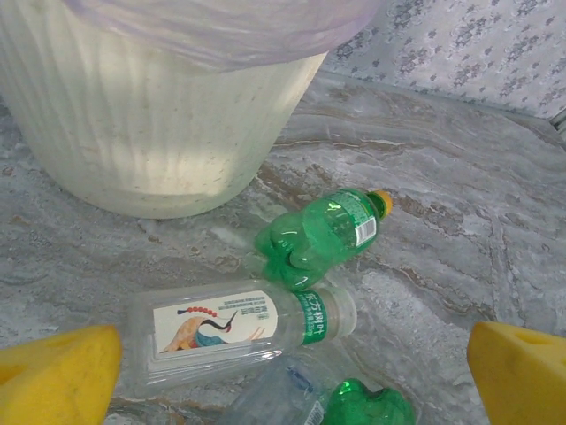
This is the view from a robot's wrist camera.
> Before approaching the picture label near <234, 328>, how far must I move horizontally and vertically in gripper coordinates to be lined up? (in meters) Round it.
Move the gripper 0.04 meters to the left and 0.09 meters down.
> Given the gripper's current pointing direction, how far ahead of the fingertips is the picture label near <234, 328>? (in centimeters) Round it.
It's 9 centimeters.
